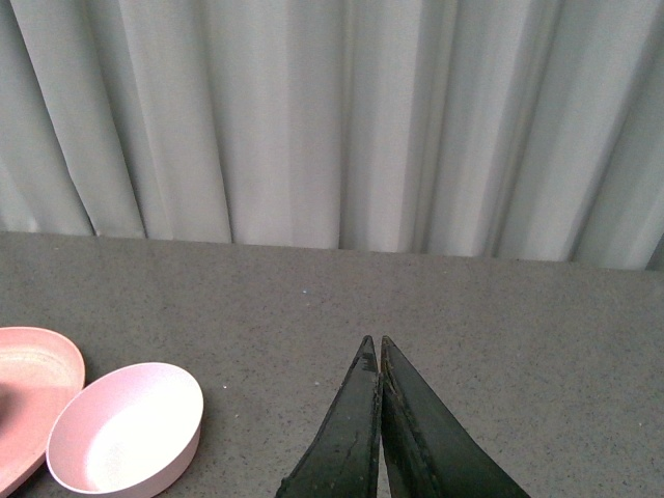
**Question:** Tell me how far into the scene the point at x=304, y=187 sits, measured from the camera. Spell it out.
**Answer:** Six hundred thirteen millimetres

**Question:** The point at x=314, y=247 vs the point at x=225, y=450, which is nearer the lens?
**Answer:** The point at x=225, y=450

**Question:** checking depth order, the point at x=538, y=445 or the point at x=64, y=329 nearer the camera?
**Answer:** The point at x=538, y=445

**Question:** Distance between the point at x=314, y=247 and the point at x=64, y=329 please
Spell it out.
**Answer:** Three hundred sixty-one millimetres

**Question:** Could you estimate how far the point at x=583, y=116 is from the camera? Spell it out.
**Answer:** Five hundred sixty millimetres

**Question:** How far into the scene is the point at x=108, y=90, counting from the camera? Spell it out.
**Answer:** Five hundred sixty-eight millimetres

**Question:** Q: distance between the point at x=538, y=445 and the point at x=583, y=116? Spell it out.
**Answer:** Four hundred thirty-five millimetres

